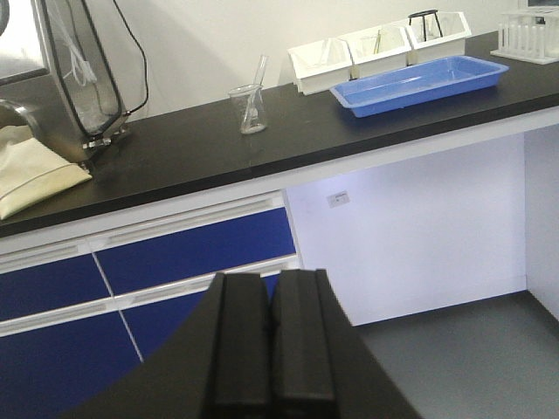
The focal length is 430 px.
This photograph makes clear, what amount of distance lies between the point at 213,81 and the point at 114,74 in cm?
32.2

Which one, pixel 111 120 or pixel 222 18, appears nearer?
pixel 111 120

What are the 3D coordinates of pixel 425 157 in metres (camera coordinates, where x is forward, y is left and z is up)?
(1.182, -0.409, 0.094)

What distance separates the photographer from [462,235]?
1.28 metres

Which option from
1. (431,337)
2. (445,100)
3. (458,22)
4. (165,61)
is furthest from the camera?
(165,61)

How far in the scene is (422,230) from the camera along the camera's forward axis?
1.27 meters

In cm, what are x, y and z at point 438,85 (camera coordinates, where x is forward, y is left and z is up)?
(84.8, -31.8, 20.9)

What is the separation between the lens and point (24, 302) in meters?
0.89

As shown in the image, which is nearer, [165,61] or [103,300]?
[103,300]

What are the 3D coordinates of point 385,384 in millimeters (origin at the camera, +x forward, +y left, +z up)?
(75, -19, -33)

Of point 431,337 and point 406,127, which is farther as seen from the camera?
point 431,337

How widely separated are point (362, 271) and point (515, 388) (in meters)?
0.47

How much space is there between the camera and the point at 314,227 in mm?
1251

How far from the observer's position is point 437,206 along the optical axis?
4.076 ft

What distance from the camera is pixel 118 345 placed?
3.055ft

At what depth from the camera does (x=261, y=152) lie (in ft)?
2.74

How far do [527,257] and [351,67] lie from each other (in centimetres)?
78.4

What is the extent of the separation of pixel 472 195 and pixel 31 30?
1175 millimetres

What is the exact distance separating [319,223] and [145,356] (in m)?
0.58

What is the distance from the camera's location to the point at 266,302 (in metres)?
0.10

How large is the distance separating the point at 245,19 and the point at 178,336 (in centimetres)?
140.9

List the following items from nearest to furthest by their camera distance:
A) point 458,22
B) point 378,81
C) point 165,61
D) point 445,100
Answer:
point 445,100 → point 378,81 → point 458,22 → point 165,61

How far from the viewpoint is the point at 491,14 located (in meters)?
1.39
